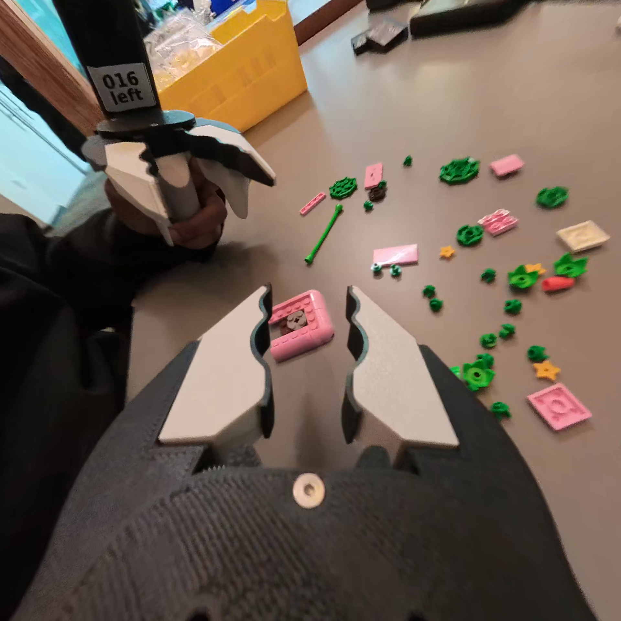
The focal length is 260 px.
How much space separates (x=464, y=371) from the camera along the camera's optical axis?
0.140 meters

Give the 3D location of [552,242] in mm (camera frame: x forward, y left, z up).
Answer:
(161, -150, 42)

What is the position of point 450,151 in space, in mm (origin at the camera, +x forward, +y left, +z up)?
(236, -126, 143)

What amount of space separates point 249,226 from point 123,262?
0.480 feet

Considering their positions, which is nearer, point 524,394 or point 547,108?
point 524,394

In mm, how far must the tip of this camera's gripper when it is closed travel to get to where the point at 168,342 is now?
176

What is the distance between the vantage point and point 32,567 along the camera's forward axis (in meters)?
0.154

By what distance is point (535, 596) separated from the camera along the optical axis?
0.126 ft

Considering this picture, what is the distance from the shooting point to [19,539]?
155mm

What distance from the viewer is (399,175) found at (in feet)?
0.807

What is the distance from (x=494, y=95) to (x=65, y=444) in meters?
0.469

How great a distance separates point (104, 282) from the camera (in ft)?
1.009

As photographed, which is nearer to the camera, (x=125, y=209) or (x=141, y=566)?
(x=141, y=566)

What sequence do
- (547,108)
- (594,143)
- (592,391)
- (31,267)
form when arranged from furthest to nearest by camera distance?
(31,267)
(547,108)
(594,143)
(592,391)

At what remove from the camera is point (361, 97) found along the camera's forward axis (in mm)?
352

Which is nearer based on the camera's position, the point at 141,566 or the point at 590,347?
the point at 141,566

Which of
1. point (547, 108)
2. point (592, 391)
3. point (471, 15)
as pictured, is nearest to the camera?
point (592, 391)

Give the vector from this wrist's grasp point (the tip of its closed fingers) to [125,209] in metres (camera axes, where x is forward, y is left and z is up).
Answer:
(0.079, 0.164, 0.075)

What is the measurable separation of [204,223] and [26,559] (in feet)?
0.832

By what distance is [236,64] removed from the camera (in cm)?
37.7

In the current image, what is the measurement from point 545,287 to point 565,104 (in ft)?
0.595

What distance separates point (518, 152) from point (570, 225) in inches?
3.28

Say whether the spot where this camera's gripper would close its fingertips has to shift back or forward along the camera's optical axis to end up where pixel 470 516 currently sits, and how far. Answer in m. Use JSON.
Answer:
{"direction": "back", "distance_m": 0.106}

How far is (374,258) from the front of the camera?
205mm

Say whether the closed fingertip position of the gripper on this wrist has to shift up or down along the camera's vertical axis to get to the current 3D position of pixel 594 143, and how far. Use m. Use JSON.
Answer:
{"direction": "up", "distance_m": 0.103}

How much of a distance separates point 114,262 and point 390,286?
29.6cm

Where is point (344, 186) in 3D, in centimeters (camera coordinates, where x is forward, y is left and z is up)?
(26.3, -3.4, 12.5)
